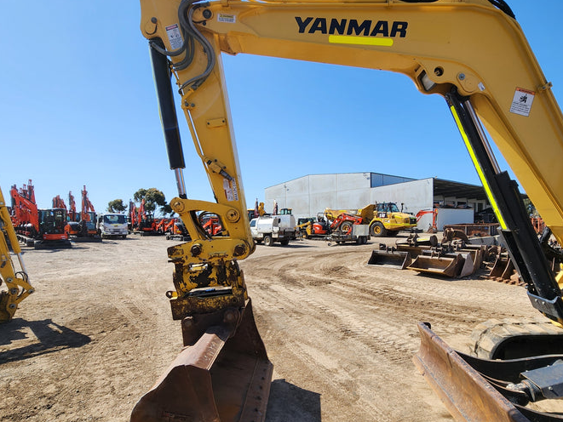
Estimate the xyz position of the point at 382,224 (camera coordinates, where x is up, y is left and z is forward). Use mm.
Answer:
(-1132, -8012, 26270)

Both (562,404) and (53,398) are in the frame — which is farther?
(53,398)

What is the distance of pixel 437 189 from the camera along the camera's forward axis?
158ft

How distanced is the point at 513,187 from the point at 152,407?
3.15 m

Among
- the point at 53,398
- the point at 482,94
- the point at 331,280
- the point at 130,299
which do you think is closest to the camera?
the point at 482,94

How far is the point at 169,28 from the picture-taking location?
3.03m

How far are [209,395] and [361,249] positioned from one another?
679 inches

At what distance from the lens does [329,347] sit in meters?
4.70

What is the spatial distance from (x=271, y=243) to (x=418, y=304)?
16760mm

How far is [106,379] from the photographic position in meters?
4.04

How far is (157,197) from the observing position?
60004 millimetres

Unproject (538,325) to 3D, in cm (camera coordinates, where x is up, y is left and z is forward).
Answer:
(-129, -289, 352)

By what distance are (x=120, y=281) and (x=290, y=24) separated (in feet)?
32.2

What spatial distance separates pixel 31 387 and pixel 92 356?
853mm

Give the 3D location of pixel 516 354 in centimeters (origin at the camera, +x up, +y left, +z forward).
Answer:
(-160, -263, 350)

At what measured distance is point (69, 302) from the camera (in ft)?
26.1

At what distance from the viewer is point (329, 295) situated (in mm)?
7909

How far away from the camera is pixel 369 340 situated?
4.88 metres

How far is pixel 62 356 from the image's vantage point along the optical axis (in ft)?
15.7

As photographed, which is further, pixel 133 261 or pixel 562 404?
pixel 133 261

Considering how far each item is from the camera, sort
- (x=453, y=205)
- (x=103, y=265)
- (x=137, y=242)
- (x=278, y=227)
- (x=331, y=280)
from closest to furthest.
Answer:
(x=331, y=280) < (x=103, y=265) < (x=278, y=227) < (x=137, y=242) < (x=453, y=205)

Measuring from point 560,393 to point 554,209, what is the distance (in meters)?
1.49

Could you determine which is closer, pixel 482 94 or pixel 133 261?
pixel 482 94
